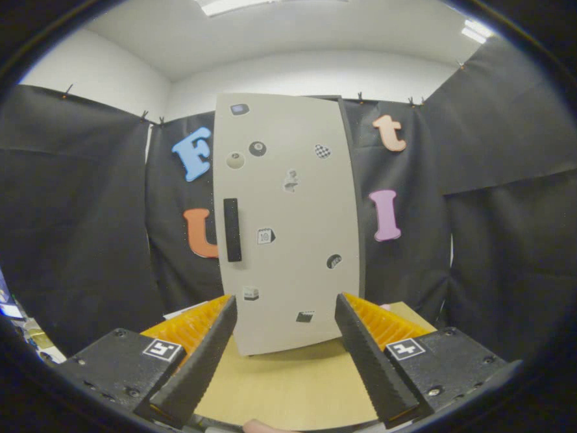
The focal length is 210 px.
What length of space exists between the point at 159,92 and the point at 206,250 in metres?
1.937

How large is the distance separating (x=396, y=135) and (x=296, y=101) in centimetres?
90.5

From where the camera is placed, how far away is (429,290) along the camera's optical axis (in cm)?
100.5

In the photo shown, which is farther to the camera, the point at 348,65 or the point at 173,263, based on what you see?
the point at 348,65

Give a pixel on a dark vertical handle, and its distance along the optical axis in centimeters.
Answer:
(232, 230), 41.1 centimeters

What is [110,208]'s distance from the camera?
83.1 centimetres

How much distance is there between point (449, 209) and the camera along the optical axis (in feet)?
3.229

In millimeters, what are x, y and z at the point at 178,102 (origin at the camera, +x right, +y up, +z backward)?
(-1059, 1287, -1581)

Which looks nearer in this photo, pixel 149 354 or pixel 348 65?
pixel 149 354

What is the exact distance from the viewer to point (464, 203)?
0.849 meters

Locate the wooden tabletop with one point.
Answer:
[281,387]

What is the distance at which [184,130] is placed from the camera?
43.98 inches

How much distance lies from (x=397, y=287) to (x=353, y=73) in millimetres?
1838

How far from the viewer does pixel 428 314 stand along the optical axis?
1010 millimetres

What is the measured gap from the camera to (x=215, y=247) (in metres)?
1.047

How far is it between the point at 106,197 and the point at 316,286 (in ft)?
3.678

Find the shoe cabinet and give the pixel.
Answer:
[287,224]

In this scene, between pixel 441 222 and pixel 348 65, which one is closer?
pixel 441 222

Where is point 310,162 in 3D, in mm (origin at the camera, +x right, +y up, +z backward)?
(52, 143, -478)

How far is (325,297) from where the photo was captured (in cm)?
47.9
